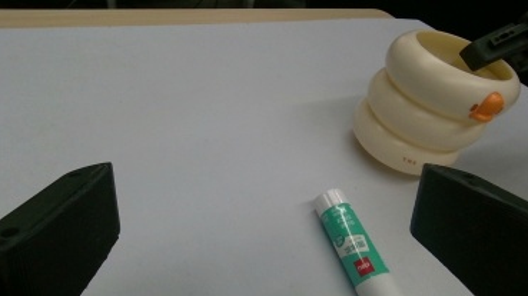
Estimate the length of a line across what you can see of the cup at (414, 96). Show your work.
Actual size ≈ 9.6 cm
Edge pixels: (375, 75), (481, 133)
Size in the image = √((481 - 375)² + (133 - 75)²) = 121 px
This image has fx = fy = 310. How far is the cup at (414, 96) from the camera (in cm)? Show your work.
Depth = focal length × actual size / size in the image = 310 × 9.6 / 121 = 24.6 cm
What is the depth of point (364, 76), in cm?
42.5
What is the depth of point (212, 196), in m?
0.247
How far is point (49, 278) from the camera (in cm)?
6.2
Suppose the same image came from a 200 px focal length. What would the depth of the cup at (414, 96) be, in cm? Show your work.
Depth = focal length × actual size / size in the image = 200 × 9.6 / 121 = 15.9 cm
